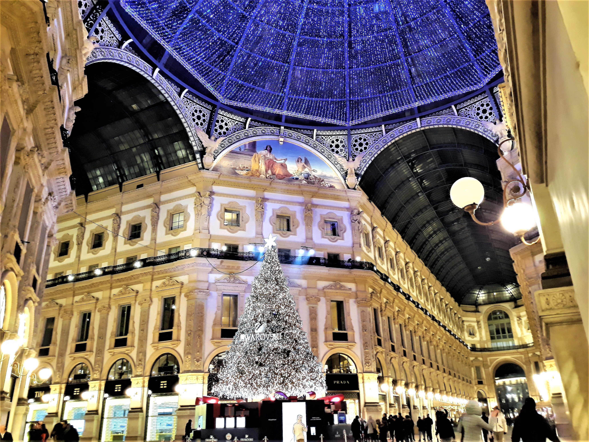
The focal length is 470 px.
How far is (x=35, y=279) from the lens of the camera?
17.3m

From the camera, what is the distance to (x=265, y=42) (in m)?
32.0

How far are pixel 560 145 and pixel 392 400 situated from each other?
30996 mm

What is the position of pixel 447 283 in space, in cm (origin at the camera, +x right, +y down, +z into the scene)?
(2127, 863, 6512)

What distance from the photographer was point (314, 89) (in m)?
34.4

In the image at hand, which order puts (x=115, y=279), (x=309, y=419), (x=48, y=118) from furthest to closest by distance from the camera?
(x=115, y=279) → (x=309, y=419) → (x=48, y=118)

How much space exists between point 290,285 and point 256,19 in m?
17.7

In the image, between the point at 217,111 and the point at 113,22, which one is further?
the point at 217,111

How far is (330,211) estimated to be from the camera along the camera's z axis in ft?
111

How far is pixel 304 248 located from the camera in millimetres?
31656

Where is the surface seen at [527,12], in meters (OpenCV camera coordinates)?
(1.57, -1.41, 3.16)

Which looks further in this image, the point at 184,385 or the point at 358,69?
the point at 358,69

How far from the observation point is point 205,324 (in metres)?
27.5

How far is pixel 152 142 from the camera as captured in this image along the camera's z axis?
1288 inches

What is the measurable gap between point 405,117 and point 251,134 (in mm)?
11614

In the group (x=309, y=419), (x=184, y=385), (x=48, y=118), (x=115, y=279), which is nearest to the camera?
(x=48, y=118)

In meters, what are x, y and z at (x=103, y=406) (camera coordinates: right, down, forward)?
(-11.37, 11.02, 27.80)

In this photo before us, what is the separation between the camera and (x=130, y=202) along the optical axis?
3347 cm

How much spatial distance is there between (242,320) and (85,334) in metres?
13.9

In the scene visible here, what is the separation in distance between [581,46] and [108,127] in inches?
1347

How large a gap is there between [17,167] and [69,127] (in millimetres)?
6544

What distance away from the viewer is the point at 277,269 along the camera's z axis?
23.3 meters

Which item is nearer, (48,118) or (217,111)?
(48,118)
